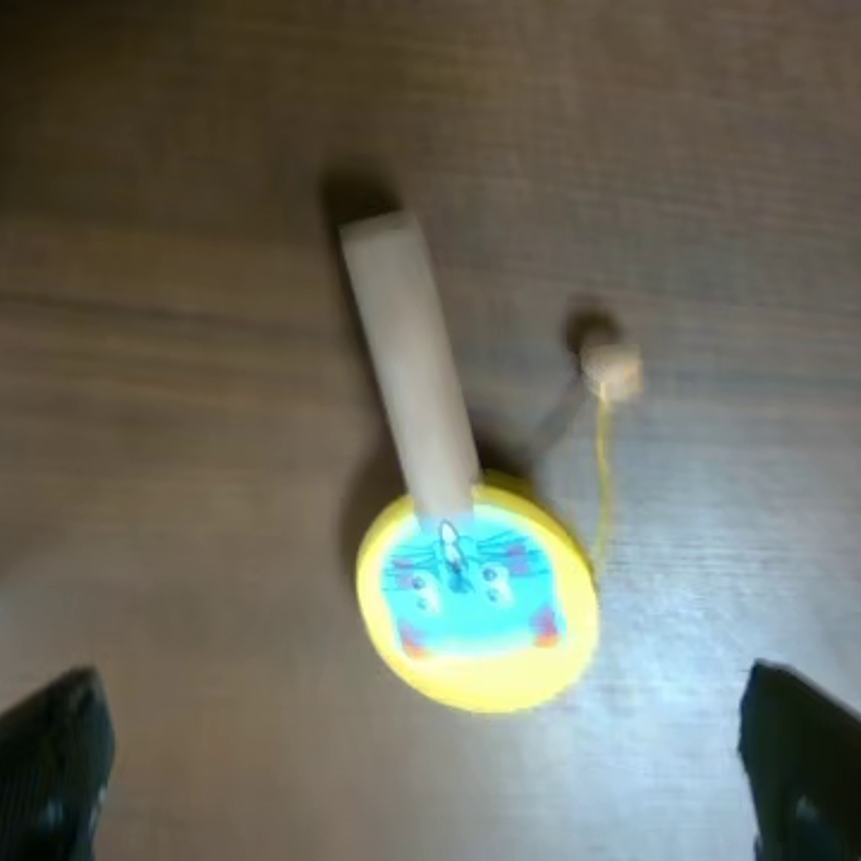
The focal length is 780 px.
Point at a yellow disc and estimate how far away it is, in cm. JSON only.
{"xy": [474, 584], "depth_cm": 15.9}
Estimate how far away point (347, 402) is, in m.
0.163
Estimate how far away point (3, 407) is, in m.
0.157
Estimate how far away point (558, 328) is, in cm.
16.1
